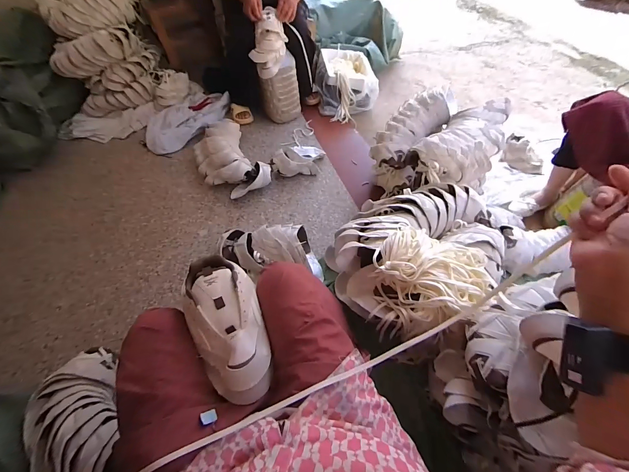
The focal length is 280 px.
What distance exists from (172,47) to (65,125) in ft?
2.272

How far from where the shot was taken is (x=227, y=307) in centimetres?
48.7

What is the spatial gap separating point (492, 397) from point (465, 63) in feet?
7.573

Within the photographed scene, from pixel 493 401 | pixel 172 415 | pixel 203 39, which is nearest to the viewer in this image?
pixel 172 415

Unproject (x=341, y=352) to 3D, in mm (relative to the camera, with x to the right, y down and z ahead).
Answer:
(47, 199, 483)

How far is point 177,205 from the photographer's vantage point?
1.198 m

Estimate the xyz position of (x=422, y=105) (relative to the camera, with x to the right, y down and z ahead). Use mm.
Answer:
(387, -466, 1011)

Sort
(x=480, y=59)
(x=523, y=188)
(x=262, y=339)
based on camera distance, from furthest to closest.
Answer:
1. (x=480, y=59)
2. (x=523, y=188)
3. (x=262, y=339)

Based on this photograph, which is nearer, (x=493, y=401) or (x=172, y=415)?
(x=172, y=415)

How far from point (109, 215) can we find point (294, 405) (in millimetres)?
1121

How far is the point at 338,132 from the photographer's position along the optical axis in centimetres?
151.1

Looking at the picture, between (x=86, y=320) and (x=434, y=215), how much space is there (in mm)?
1145

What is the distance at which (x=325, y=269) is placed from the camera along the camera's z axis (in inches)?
40.21

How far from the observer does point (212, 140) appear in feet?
4.034

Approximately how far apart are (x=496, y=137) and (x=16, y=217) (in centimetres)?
181.0

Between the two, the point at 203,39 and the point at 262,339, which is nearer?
the point at 262,339

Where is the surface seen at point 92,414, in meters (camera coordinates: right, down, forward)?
(-0.536, 0.431, 0.682)

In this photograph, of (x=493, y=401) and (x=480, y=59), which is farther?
(x=480, y=59)

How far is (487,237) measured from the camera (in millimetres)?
761

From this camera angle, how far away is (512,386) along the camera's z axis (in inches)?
19.12

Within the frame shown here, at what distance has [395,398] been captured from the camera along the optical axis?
74.0 cm

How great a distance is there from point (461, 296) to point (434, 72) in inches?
74.30

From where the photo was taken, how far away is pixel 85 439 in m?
0.649
